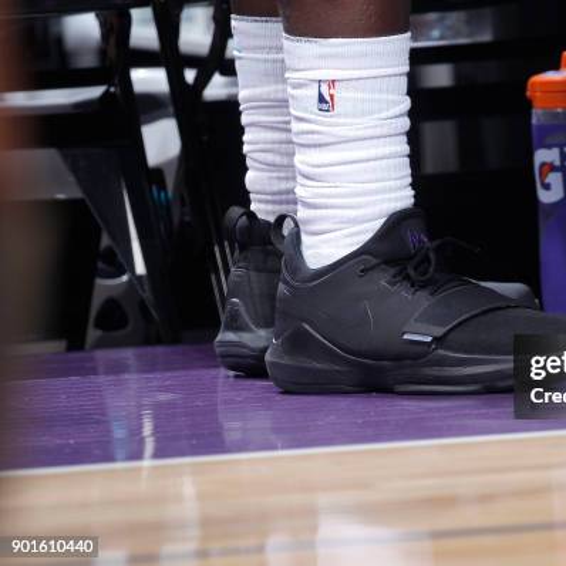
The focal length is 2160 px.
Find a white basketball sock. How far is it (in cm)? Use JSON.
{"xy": [347, 137], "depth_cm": 185.7}
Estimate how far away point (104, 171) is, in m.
2.620
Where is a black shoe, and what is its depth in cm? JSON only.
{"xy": [394, 320], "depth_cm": 186.4}
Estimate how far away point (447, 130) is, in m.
2.757
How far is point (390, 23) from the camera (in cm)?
186.2
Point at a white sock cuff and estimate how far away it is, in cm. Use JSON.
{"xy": [346, 57], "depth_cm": 184.9}
